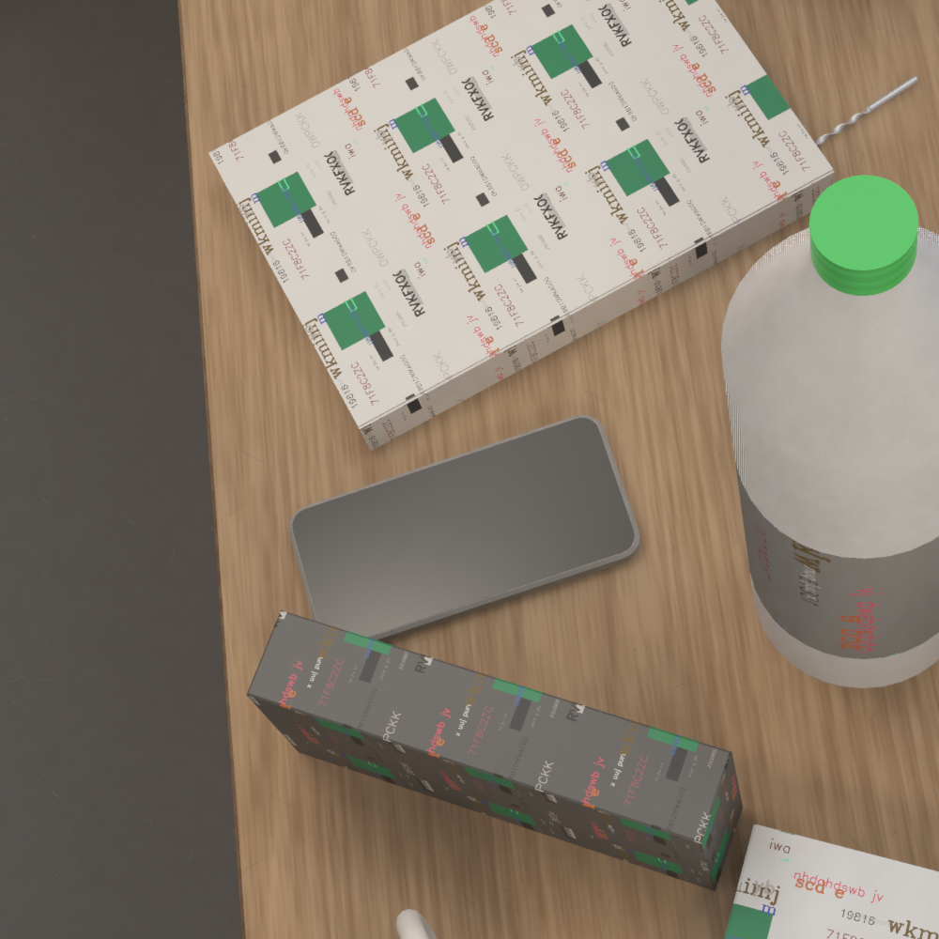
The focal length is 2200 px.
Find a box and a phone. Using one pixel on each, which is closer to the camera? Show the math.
Box: at (501, 748), depth ≈ 80.6 cm
Phone: at (466, 531), depth ≈ 92.6 cm
Comparison: 80.6 < 92.6
Closer: box
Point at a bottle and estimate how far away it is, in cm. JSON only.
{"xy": [841, 436], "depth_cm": 66.2}
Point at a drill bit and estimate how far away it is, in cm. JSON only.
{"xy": [869, 109], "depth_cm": 97.6}
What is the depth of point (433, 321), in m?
0.946
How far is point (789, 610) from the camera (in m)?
0.825
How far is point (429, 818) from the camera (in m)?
0.890
